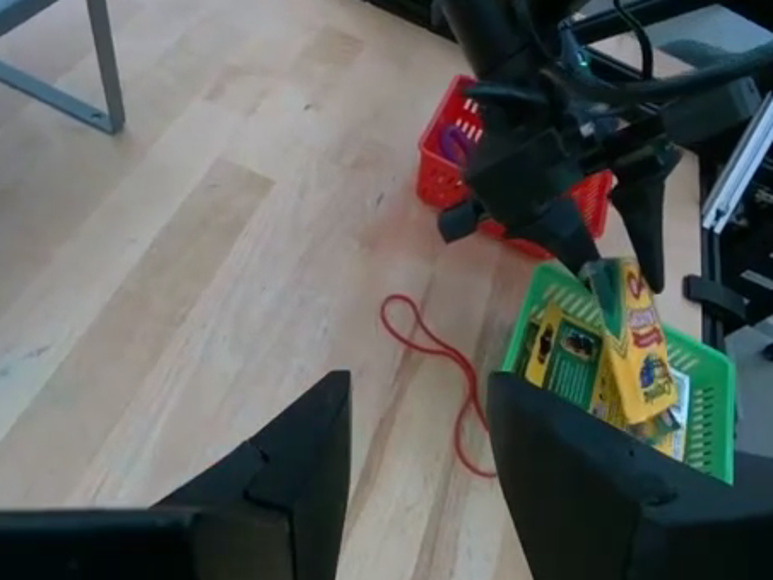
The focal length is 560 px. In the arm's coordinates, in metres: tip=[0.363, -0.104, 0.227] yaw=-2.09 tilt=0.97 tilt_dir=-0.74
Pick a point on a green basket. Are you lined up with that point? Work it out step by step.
Green basket: at (698, 361)
Going straight down, the gripper lands at: (261, 557)
Offset right in the picture ~ 0.276 m
Offset up in the picture ~ 0.124 m
Picture right, in the arm's axes = (cos(yaw), sin(yaw)) = (cos(-2.09), sin(-2.09)) = (-0.496, -0.868)
Picture up, in the arm's axes = (-sin(yaw), cos(yaw)) = (0.868, -0.496)
Move = offset right * picture right + offset up * picture up = 0.276 * (-0.496, -0.868) + 0.124 * (0.868, -0.496) = (-0.029, -0.301) m
Goal = tip + move = (0.363, -0.104) + (-0.029, -0.301) = (0.334, -0.405) m
Distance to move = sqrt((-0.029)**2 + (-0.301)**2) = 0.302 m
Lined up (within 0.02 m)? 0.302 >= 0.02, so no
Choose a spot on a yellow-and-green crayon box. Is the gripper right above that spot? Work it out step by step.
Yellow-and-green crayon box: at (633, 336)
Going straight down, the gripper lands at: (261, 557)
Offset right in the picture ~ 0.194 m
Offset up in the picture ~ 0.116 m
Picture right, in the arm's axes = (cos(yaw), sin(yaw)) = (cos(-2.09), sin(-2.09)) = (-0.496, -0.868)
Picture up, in the arm's axes = (-sin(yaw), cos(yaw)) = (0.868, -0.496)
Move = offset right * picture right + offset up * picture up = 0.194 * (-0.496, -0.868) + 0.116 * (0.868, -0.496) = (0.004, -0.226) m
Goal = tip + move = (0.363, -0.104) + (0.004, -0.226) = (0.367, -0.330) m
Distance to move = sqrt(0.004**2 + (-0.226)**2) = 0.226 m
Lined up (within 0.02 m)? 0.226 >= 0.02, so no
